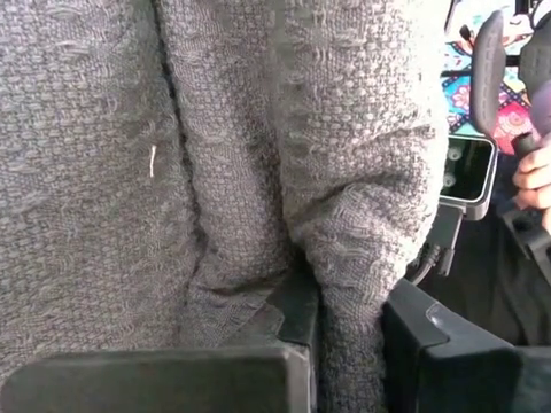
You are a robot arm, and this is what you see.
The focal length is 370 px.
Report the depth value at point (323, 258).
86 millimetres.
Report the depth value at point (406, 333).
65 millimetres.
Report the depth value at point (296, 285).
84 millimetres.
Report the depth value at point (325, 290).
85 millimetres.
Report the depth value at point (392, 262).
80 millimetres.
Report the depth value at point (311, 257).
90 millimetres.
